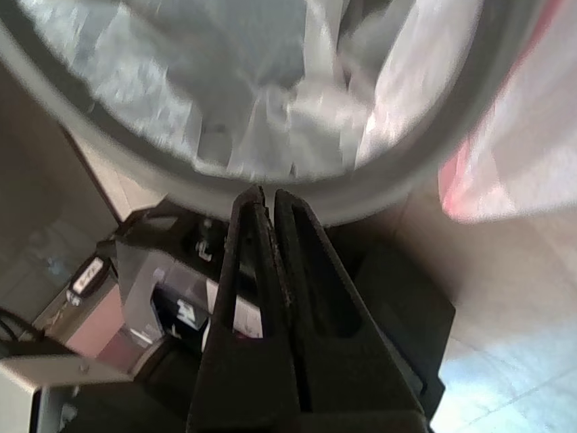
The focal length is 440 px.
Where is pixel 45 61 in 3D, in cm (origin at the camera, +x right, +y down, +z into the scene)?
(-14.3, -9.1, 24.0)

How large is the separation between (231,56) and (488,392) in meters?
0.803

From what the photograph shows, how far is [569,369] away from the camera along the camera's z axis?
672 mm

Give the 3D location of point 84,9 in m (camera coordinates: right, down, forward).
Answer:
(-0.116, -0.117, 0.233)

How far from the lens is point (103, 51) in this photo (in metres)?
0.245

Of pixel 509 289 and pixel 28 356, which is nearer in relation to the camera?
pixel 28 356

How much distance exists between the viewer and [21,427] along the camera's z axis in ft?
1.316

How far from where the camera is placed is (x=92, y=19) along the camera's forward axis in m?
0.237

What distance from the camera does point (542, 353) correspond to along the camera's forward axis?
67.5 cm

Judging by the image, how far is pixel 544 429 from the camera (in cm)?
81.7

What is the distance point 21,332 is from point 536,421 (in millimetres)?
846

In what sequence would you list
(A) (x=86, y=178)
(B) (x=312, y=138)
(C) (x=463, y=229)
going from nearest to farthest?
(B) (x=312, y=138) < (C) (x=463, y=229) < (A) (x=86, y=178)

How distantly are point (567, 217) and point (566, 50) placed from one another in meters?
0.345

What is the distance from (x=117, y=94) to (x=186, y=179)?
0.226 feet

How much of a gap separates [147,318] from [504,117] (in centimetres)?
62.5

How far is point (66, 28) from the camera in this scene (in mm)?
236

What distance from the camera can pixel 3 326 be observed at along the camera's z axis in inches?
17.15

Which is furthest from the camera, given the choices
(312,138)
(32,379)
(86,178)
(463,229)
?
(86,178)

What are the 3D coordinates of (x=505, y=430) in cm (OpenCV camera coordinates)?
(41.6, 41.5, 88.5)

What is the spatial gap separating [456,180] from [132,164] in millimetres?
196

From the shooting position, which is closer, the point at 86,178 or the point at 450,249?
the point at 450,249

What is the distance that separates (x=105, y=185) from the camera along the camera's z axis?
41.31 inches

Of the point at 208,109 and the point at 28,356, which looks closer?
the point at 208,109
